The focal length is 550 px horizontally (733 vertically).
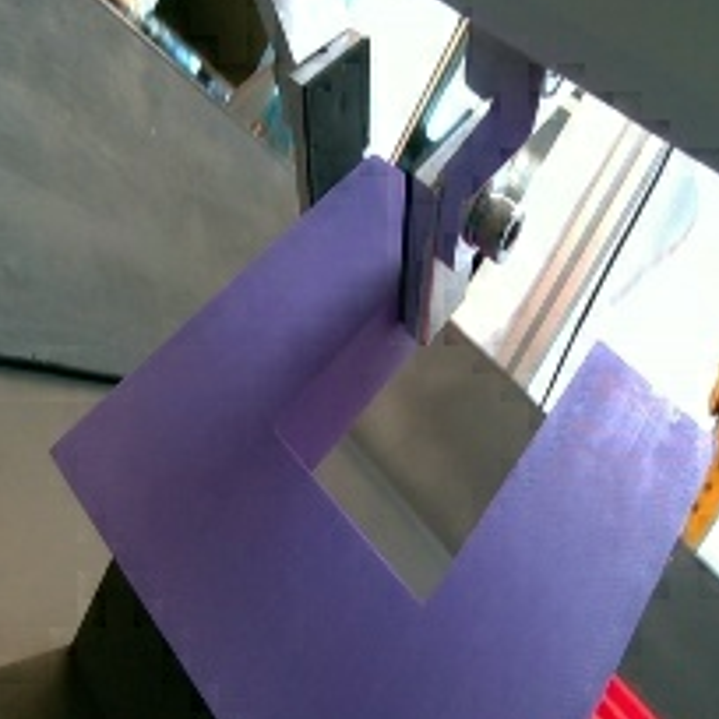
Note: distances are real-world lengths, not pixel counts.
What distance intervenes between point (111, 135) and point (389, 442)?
350 millimetres

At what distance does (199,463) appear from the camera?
11.0 cm

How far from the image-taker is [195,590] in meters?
0.099

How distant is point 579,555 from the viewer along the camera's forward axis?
0.343ft

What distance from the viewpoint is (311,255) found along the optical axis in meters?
0.135

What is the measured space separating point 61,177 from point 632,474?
34.3cm

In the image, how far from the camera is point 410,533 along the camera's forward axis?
52.7cm

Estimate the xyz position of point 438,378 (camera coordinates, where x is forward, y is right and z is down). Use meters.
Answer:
(0.599, 0.086, 0.016)

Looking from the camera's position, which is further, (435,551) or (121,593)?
(435,551)

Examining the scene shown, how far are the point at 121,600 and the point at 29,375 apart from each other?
6.73 inches

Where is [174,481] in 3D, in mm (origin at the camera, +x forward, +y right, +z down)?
(108, -37, 18)

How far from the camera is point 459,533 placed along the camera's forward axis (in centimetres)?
55.6

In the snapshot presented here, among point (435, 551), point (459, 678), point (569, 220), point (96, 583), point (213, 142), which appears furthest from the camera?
point (569, 220)

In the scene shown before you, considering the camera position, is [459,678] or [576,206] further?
[576,206]

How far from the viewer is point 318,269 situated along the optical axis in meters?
0.133

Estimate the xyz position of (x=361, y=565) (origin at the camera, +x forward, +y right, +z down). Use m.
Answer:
(0.102, 0.000, 0.029)

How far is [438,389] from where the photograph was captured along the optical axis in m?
0.596

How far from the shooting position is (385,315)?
135 millimetres

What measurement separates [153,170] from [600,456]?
38.2 cm

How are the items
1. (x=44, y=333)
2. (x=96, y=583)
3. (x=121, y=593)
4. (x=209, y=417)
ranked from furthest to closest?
(x=44, y=333) > (x=96, y=583) > (x=121, y=593) > (x=209, y=417)

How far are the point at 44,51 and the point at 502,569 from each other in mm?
367

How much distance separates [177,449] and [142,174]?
1.096 feet
